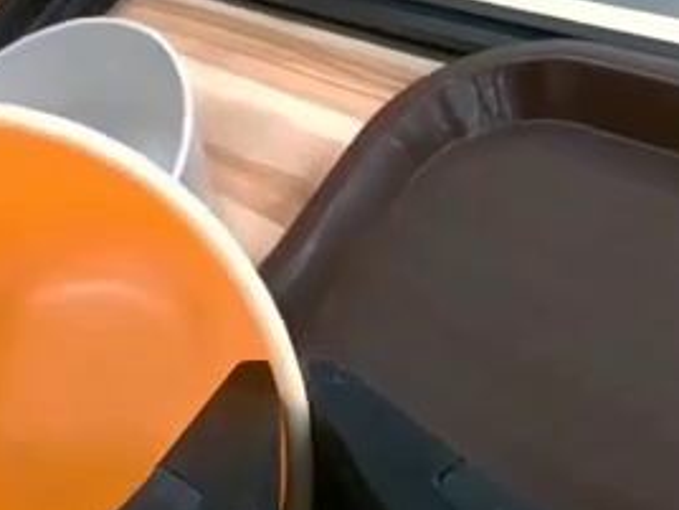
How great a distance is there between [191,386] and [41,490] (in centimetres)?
3.4

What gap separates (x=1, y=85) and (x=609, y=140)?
10.64 inches

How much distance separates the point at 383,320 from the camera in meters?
0.303

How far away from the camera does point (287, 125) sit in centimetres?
36.9

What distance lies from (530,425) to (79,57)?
0.250 m

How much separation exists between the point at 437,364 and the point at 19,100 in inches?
9.52

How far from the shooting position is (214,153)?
377 millimetres

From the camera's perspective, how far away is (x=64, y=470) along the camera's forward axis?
13.7 centimetres

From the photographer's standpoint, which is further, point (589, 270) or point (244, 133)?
point (244, 133)

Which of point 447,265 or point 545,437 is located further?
point 447,265

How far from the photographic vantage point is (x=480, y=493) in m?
0.070

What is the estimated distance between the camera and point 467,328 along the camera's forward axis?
291 millimetres

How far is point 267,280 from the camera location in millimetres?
308

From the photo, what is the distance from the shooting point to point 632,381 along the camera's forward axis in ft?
0.868

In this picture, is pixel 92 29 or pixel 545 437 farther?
pixel 92 29

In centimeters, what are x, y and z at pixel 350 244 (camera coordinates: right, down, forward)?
(0.3, -0.4, 32.1)

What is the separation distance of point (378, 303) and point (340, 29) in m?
0.144

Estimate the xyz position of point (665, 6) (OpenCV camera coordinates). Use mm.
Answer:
(486, -379, 1343)

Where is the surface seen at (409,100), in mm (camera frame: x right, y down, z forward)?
(25, -59, 324)

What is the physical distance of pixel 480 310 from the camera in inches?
11.52

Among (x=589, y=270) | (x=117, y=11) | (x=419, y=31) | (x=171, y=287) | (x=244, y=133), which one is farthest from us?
(x=117, y=11)

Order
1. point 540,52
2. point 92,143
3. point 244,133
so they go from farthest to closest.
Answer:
point 244,133
point 540,52
point 92,143

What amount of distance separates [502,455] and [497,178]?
0.337 ft
